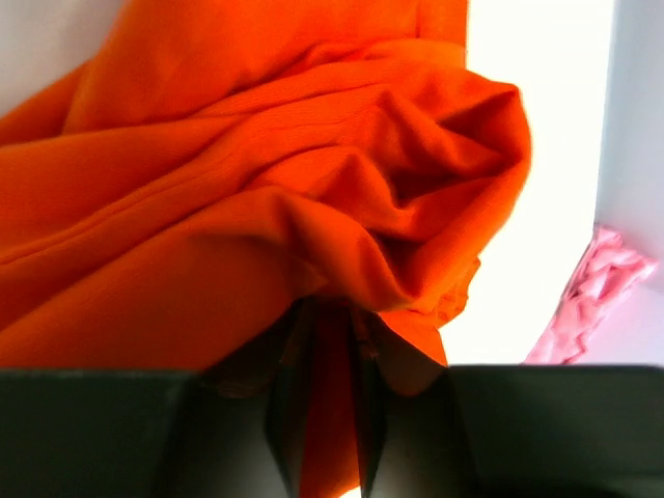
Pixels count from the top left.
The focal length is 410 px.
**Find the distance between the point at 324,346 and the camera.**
12.6 centimeters

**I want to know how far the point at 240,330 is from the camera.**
11.5 centimeters

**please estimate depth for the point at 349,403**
12.2 centimeters

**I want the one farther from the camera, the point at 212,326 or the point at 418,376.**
The point at 212,326

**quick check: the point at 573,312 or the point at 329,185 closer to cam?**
The point at 329,185

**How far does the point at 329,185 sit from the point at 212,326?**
5.2 centimeters

